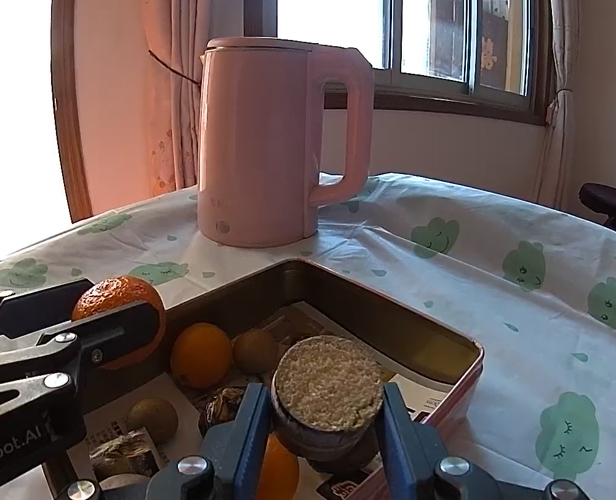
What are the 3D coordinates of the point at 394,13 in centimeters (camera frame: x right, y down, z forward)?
(32.1, -93.1, 123.7)

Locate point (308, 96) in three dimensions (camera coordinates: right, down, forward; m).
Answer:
(0.000, -0.151, 0.348)

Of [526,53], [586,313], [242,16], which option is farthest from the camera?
[526,53]

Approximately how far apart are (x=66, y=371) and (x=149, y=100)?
37.49 inches

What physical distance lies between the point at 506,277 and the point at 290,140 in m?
0.244

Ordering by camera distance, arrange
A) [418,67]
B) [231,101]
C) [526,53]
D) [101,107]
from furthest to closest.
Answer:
1. [526,53]
2. [418,67]
3. [101,107]
4. [231,101]

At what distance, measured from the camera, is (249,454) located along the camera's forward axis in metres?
0.079

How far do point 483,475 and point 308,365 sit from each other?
0.059 m

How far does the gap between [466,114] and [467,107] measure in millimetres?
33

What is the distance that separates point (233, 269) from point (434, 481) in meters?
0.295

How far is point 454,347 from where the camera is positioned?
18.9cm

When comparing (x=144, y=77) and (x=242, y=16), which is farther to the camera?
(x=242, y=16)

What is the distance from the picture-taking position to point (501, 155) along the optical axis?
1743 mm

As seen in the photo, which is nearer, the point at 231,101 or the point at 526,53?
the point at 231,101

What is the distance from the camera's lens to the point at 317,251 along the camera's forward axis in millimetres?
377

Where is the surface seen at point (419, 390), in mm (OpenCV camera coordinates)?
(65, 81, 202)

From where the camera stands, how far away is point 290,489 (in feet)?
0.429

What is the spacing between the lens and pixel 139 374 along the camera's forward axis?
0.665ft

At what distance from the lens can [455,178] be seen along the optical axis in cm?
162.1

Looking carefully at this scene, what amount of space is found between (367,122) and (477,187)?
1.589 metres

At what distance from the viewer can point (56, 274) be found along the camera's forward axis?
1.037ft

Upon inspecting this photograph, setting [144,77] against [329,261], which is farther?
[144,77]

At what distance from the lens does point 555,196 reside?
6.195 ft
